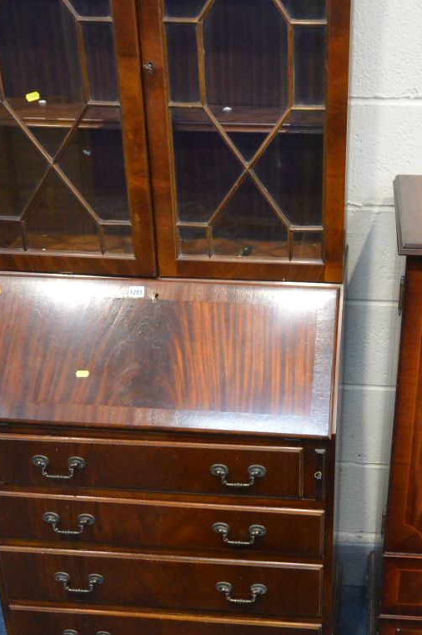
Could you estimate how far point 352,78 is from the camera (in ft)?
7.15

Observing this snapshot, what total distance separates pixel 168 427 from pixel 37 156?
26.0 inches

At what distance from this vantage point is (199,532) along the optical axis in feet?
6.75

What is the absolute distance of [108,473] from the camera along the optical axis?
2038 mm

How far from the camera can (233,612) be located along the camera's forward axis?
2.13 metres

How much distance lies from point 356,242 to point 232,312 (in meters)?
0.48

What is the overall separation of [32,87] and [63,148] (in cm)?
14

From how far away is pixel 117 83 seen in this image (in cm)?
194

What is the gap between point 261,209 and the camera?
6.54ft

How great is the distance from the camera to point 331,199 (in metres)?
1.90

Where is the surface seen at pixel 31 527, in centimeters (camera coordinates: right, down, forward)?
(-43, 51, 214)

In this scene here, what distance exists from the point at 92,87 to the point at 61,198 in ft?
0.84

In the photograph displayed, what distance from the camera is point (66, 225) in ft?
6.91

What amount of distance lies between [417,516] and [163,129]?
1029 millimetres

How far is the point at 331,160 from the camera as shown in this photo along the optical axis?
1.88 meters

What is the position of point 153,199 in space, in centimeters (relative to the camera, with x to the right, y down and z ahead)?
(-12, -25, 199)

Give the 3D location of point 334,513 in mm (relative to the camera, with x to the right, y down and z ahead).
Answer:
(292, 463, 2043)

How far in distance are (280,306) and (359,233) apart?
42cm

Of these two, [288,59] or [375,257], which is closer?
[288,59]
